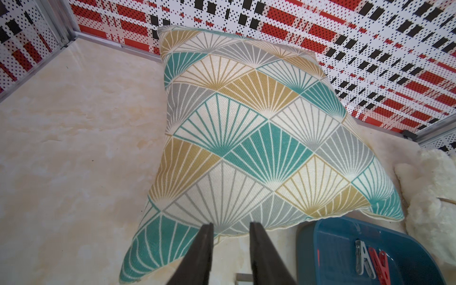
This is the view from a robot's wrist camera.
**Say whether the patterned pillow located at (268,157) is less than 50mm from the pincer tips.
[1] Yes
[2] No**
[2]

